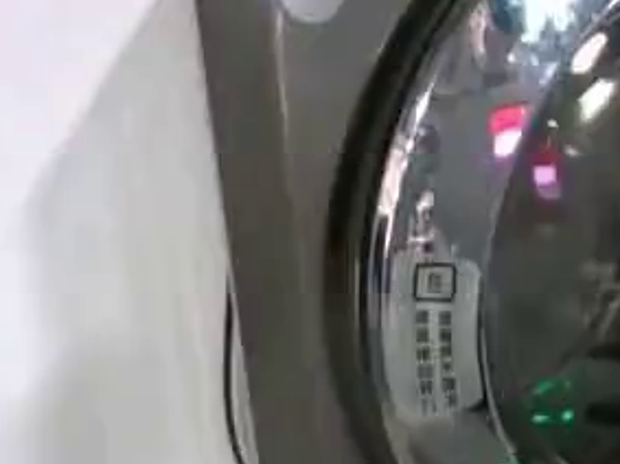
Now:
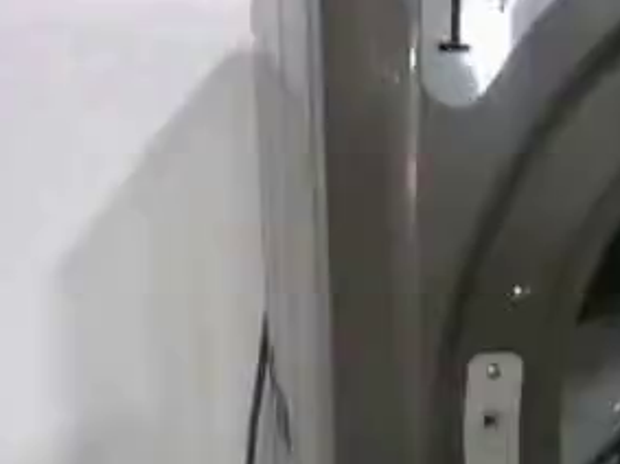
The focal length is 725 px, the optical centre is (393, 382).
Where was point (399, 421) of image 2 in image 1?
[299, 322]
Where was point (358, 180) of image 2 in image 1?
[238, 98]
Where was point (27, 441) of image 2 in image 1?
[16, 375]
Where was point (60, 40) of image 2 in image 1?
out of view
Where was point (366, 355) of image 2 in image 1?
[263, 263]
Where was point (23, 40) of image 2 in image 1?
out of view
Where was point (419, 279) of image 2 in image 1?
[301, 188]
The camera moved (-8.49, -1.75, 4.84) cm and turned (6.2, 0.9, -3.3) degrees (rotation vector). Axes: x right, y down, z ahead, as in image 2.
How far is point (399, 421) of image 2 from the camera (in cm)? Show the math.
In image 1: (299, 322)
Lens distortion: small
Without the rotation = (299, 322) rotated by (-6.2, -0.9, 3.3) degrees = (289, 395)
Disparity in x = 289 − 399 = -110 px
Pixels from centre = 289 − 393 = -104 px
Depth = (focal length × move right − pixels from centre × move ahead) / disparity = (725 × (-8.49) − (-104) × 4.84) / (-110) = (-6155.25 − (-503.36)) / (-110) = -5651.89 / (-110) = 51.4 cm
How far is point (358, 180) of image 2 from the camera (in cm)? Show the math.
In image 1: (238, 98)
Lens distortion: small
Without the rotation = (238, 98) rotated by (-6.2, -0.9, 3.3) degrees = (246, 176)
Disparity in x = 246 − 358 = -112 px
Pixels from centre = 246 − 393 = -147 px
Depth = (focal length × move right − pixels from centre × move ahead) / disparity = (725 × (-8.49) − (-147) × 4.84) / (-112) = (-6155.25 − (-711.48)) / (-112) = -5443.77 / (-112) = 48.6 cm
